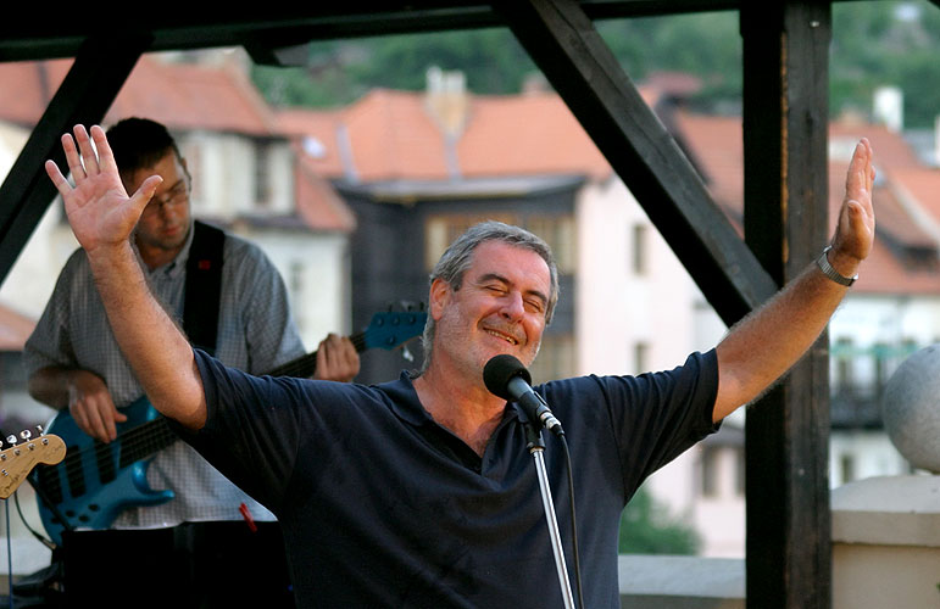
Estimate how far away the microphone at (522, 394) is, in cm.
553.5
